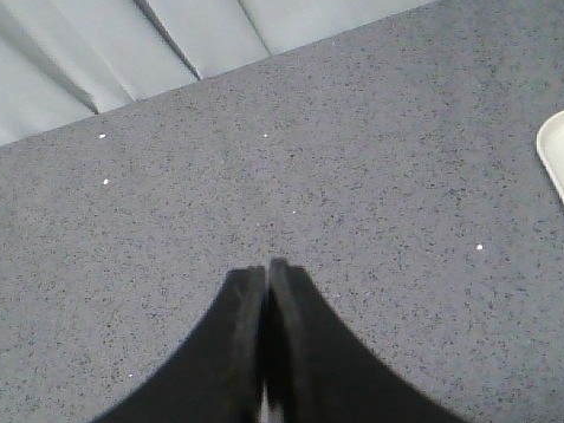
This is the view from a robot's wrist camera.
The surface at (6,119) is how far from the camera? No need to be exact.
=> The depth of the surface at (6,119) is 28 inches.
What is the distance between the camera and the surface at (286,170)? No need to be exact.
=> The depth at the surface at (286,170) is 22 inches.
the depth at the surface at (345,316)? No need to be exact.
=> The photo places the surface at (345,316) at a depth of 18 inches.
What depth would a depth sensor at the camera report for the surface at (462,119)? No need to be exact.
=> The surface at (462,119) lies at roughly 20 inches from the camera.
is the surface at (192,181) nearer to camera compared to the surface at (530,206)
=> No.
